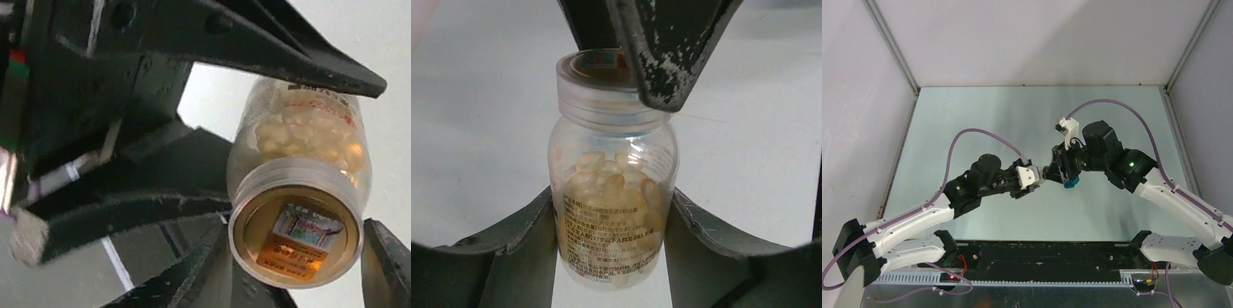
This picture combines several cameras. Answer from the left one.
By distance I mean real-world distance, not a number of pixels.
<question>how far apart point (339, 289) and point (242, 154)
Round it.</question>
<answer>10 inches</answer>
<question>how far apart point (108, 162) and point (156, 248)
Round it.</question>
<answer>12 inches</answer>
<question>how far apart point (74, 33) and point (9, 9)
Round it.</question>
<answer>1 inch</answer>
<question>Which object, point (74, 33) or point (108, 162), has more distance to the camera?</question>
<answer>Point (108, 162)</answer>
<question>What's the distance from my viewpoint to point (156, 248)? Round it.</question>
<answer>19 inches</answer>
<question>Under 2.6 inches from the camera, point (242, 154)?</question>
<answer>No</answer>
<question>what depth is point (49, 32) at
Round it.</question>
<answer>5 inches</answer>
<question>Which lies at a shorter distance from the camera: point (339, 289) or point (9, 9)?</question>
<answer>Point (9, 9)</answer>
